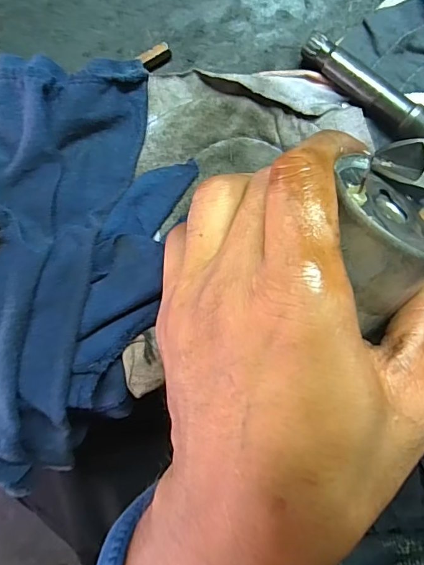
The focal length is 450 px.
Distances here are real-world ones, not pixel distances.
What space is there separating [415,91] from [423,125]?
3.0 cm

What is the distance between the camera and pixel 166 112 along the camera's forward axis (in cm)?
22.6

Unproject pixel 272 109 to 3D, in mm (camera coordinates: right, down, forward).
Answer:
(32, -90, 218)

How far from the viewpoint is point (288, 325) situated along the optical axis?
0.399 feet

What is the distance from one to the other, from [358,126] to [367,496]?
0.509ft

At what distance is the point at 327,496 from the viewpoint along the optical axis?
0.132 m

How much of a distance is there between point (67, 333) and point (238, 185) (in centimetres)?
11.1

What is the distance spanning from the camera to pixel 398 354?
0.475 ft

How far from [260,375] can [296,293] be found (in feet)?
0.082

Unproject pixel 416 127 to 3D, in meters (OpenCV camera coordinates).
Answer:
(0.100, -0.076, 0.197)

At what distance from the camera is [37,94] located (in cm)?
20.6

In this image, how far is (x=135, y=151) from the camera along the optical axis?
0.733ft

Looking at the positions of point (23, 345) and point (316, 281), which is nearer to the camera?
point (316, 281)

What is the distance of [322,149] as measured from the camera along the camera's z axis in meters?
0.139

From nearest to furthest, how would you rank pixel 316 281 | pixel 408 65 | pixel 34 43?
pixel 316 281 → pixel 408 65 → pixel 34 43

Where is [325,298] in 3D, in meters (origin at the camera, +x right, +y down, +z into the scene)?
(0.031, 0.003, 0.120)

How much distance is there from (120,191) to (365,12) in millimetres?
164

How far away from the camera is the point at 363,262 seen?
0.447 ft

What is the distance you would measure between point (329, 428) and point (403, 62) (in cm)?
19.1

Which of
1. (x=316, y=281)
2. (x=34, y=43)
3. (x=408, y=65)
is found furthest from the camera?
(x=34, y=43)

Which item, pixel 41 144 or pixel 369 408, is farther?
pixel 41 144

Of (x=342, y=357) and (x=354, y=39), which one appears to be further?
(x=354, y=39)

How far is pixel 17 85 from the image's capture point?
0.692 ft
